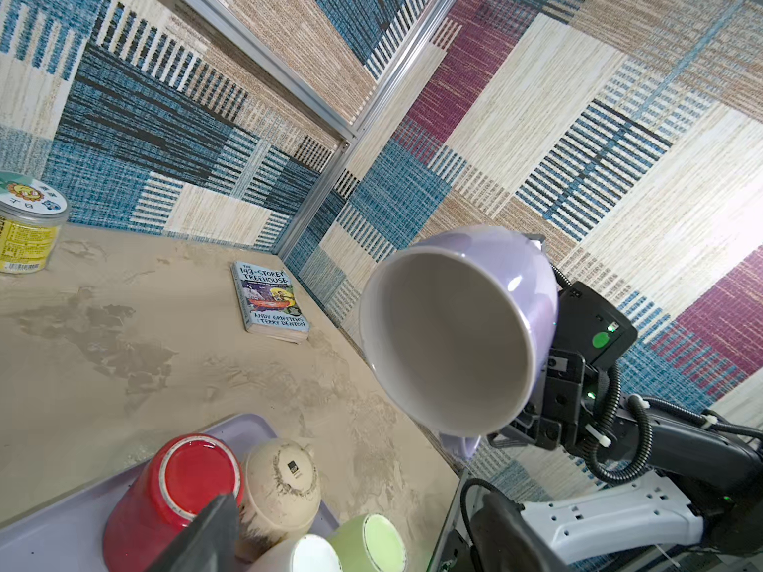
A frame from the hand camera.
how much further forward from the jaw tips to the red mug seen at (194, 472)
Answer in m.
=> 0.130 metres
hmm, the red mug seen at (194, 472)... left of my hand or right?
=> Left
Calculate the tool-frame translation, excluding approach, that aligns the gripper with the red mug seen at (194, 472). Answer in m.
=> Left 0.139 metres, down 0.174 metres
